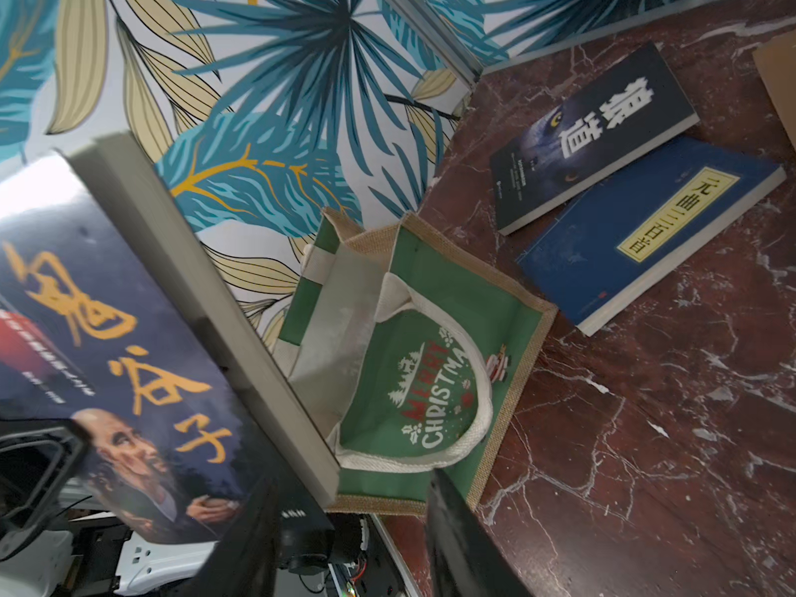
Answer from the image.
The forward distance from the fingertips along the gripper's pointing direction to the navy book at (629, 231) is 275 mm.
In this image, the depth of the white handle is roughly 275 mm.
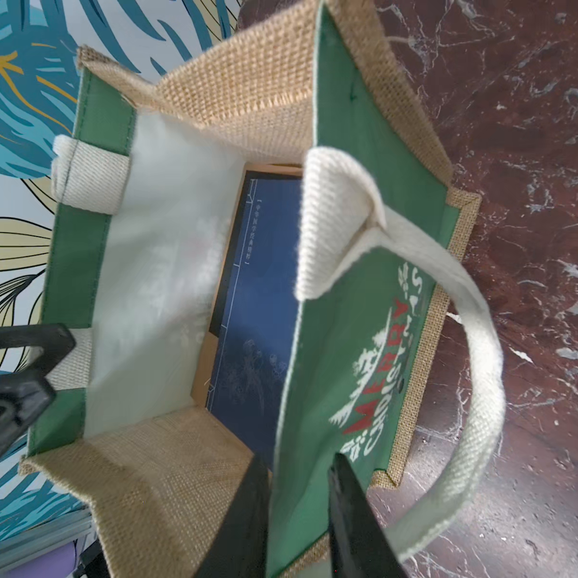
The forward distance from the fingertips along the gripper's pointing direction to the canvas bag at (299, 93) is 81 mm.
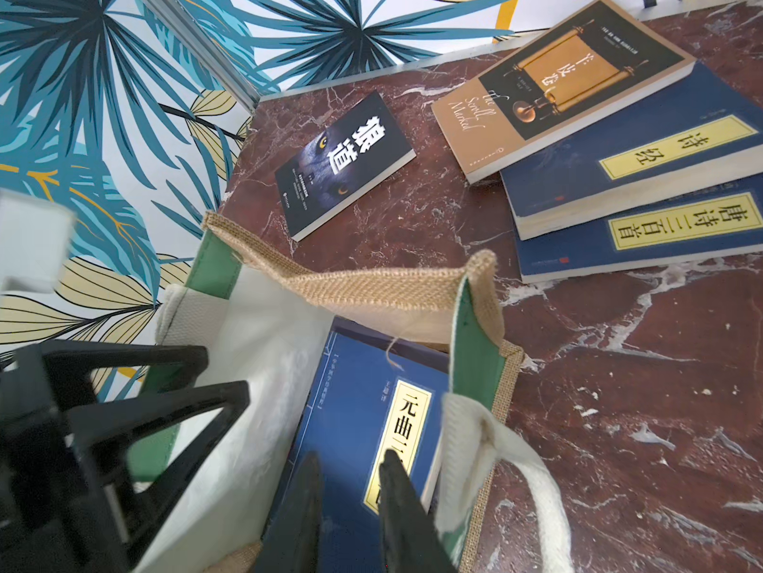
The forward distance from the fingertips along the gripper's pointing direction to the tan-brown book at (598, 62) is 338 mm.
